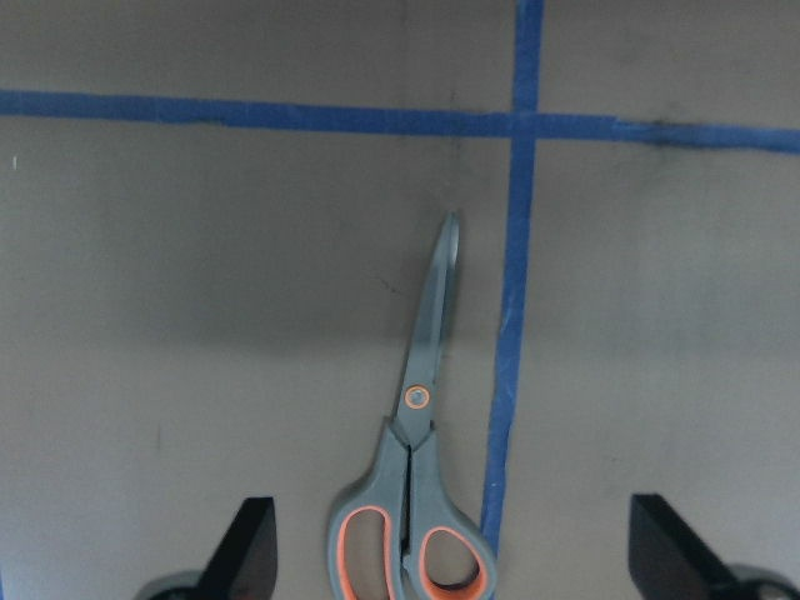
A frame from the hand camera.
Suppose you drive the end effector forward by 60 mm. Would you still come up short of the scissors at (404,490)? Answer yes or no.
Answer: Yes.
Is the scissors at (404,490) to the gripper's left or to its right?
Answer: Left.
